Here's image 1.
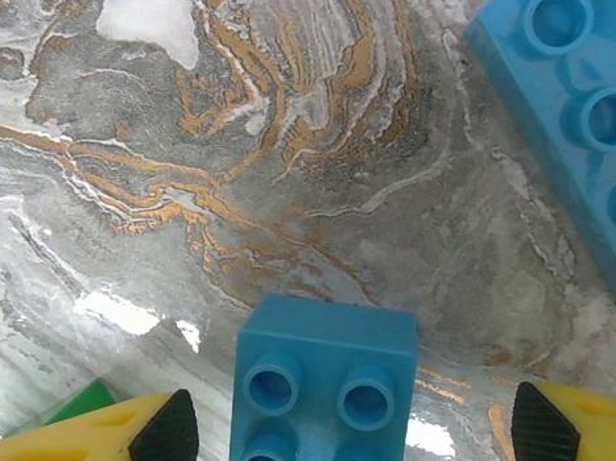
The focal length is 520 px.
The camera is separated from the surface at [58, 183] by 11 cm.
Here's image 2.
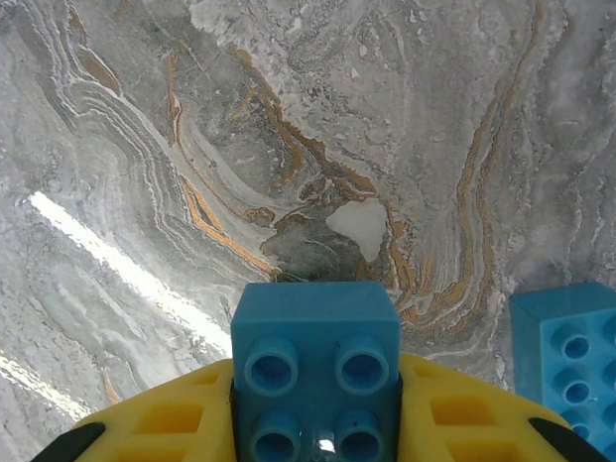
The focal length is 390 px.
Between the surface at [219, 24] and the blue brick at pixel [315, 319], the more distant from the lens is the surface at [219, 24].
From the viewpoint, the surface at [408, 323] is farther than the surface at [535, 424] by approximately 8 cm.
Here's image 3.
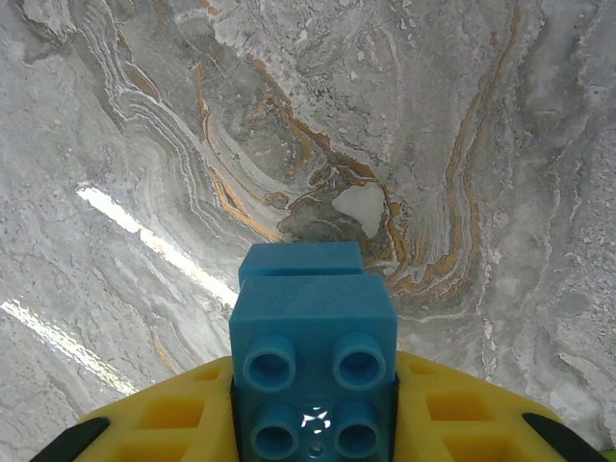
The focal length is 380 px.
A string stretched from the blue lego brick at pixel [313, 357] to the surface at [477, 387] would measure 3 cm.
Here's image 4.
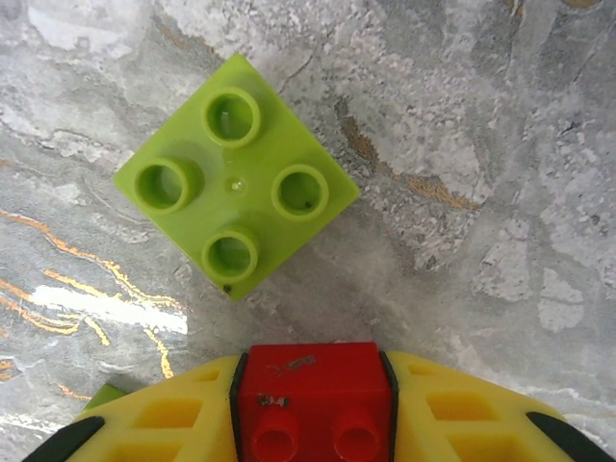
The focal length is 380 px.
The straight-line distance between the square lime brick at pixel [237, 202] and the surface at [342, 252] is 3 cm.
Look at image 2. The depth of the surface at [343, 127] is 12 cm.
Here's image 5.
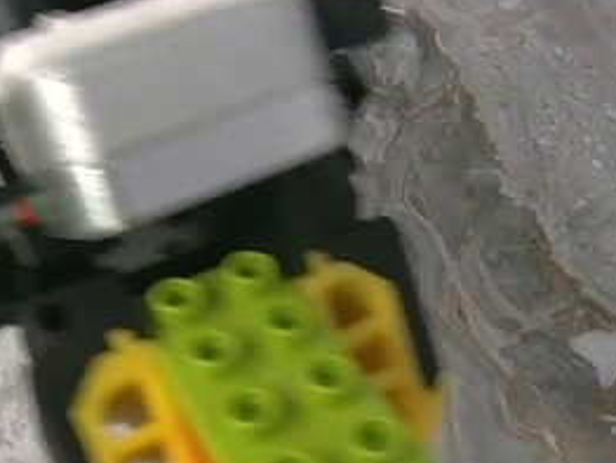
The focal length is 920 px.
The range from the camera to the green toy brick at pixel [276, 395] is 16 cm.
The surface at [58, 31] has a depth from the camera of 12 cm.
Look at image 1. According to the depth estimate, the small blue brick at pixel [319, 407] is 9 cm from the camera.
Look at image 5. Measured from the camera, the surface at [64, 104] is 12 cm away.
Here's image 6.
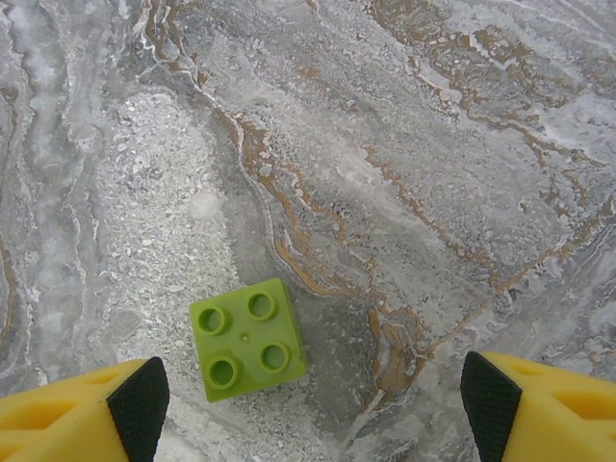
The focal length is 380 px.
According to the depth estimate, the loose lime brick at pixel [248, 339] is 12 cm from the camera.
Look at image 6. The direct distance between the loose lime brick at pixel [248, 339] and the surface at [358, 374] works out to 4 cm.
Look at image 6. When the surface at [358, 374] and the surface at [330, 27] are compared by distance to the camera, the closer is the surface at [358, 374].
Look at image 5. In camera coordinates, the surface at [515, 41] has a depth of 42 cm.
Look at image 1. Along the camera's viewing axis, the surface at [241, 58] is 10 cm out.
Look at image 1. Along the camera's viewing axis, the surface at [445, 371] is 11 cm out.
